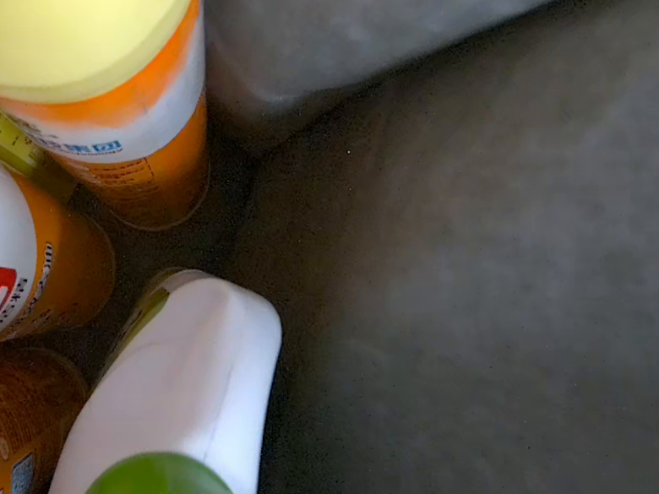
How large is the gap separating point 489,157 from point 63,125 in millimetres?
75

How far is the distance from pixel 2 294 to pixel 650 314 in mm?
105

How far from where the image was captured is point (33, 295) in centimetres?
12.2

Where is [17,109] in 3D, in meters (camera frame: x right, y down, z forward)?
(-0.052, -0.022, 0.086)

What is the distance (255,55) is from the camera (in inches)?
5.40

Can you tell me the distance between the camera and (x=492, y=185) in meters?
0.112

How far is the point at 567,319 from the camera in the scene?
9.6 cm

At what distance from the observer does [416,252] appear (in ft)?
0.395

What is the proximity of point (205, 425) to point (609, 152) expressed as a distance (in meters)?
0.075

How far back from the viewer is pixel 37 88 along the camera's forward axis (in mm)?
79

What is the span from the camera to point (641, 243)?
0.090 meters

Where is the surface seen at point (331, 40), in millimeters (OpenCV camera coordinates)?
(-1, -40, 126)

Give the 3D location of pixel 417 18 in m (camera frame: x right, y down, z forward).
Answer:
(0.014, -0.039, 0.115)

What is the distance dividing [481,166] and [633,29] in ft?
0.090

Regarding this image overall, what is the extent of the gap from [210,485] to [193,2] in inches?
2.91

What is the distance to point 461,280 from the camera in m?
0.111

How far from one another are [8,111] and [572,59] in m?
0.092

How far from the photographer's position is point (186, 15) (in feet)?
0.296
